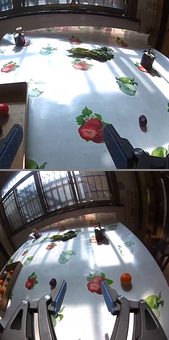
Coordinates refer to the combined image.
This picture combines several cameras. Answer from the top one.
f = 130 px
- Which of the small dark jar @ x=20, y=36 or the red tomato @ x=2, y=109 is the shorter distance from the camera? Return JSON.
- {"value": "red tomato"}
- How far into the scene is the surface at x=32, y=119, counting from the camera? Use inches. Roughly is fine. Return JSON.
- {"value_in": 10}
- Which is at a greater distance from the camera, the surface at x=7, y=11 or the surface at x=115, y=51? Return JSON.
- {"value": "surface at x=7, y=11"}
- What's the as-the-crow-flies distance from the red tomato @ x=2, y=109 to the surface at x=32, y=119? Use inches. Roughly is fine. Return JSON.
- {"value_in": 3}
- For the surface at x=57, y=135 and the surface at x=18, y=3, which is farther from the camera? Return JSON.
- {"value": "surface at x=18, y=3"}
